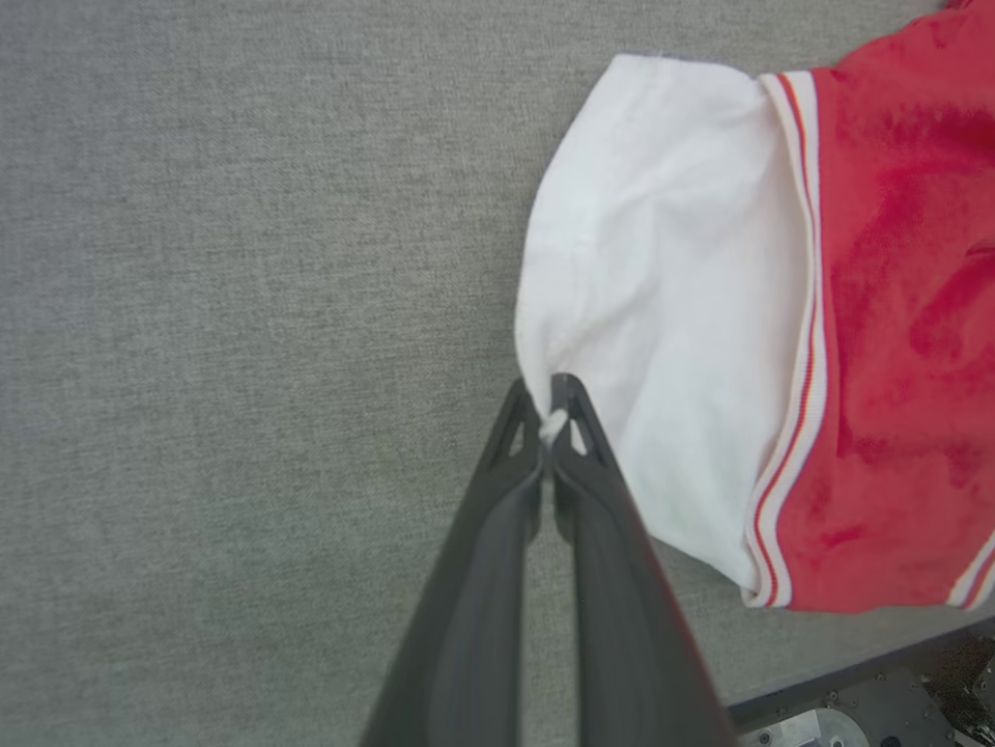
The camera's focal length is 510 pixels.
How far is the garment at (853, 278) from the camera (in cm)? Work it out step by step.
Physical size ≈ 18.2 cm
Edges: (853, 53), (853, 610)
Size in the image = 610 - 53 = 557 px
Depth = focal length * physical size / size in the image = 510 * 18.2 / 557 = 16.7 cm
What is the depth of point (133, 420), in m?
0.127
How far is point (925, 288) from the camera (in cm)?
15.5
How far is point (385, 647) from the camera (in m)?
0.140
